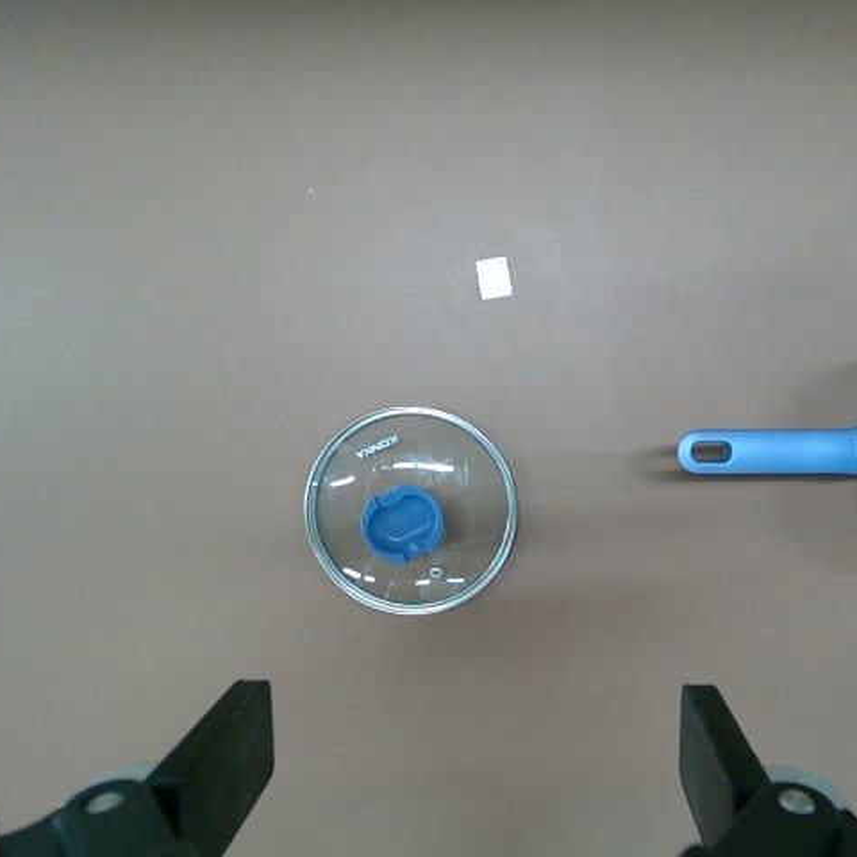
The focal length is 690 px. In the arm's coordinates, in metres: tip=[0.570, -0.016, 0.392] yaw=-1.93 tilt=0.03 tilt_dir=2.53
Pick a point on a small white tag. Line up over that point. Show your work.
Small white tag: pixel (493, 275)
Spot straight below the gripper: (514, 456)
Error right in the picture ~ -0.014 m
Error up in the picture ~ 0.145 m
Picture right, in the arm's axes = (cos(yaw), sin(yaw)) = (cos(-1.93), sin(-1.93)) = (-0.352, -0.936)
Picture up, in the arm's axes = (-sin(yaw), cos(yaw)) = (0.936, -0.352)
Move = error right * picture right + error up * picture up = -0.014 * (-0.352, -0.936) + 0.145 * (0.936, -0.352) = (0.141, -0.038) m
Target = tip + move = (0.570, -0.016) + (0.141, -0.038) = (0.711, -0.054) m
Distance to move = sqrt(0.141**2 + (-0.038)**2) = 0.146 m
Lined up before the move (within 0.02 m)? 0.146 >= 0.02, so no
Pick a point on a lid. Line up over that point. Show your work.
Lid: pixel (411, 507)
Spot straight below the gripper: (514, 456)
Error right in the picture ~ -0.076 m
Error up in the picture ~ -0.028 m
Picture right, in the arm's axes = (cos(yaw), sin(yaw)) = (cos(-1.93), sin(-1.93)) = (-0.352, -0.936)
Picture up, in the arm's axes = (-sin(yaw), cos(yaw)) = (0.936, -0.352)
Move = error right * picture right + error up * picture up = -0.076 * (-0.352, -0.936) + (-0.028) * (0.936, -0.352) = (0.001, 0.081) m
Target = tip + move = (0.570, -0.016) + (0.001, 0.081) = (0.571, 0.065) m
Distance to move = sqrt(0.001**2 + 0.081**2) = 0.081 m
Lined up before the move (within 0.02 m)? 0.081 >= 0.02, so no
